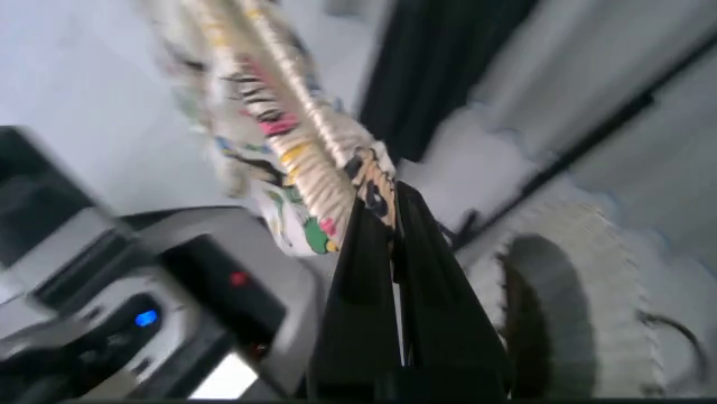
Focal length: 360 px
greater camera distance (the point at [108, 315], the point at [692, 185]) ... The point at [692, 185].
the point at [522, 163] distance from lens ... 135.2 cm.
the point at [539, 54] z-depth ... 109.0 cm.
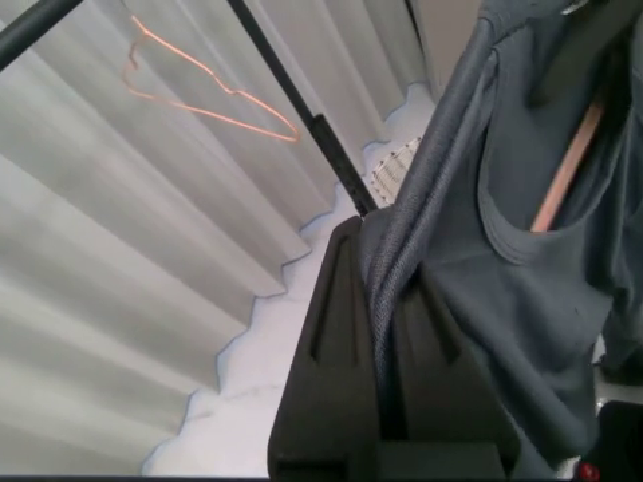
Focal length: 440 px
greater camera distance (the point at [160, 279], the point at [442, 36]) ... The point at [442, 36].
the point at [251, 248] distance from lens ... 146.0 cm.
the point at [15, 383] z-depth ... 108.1 cm.
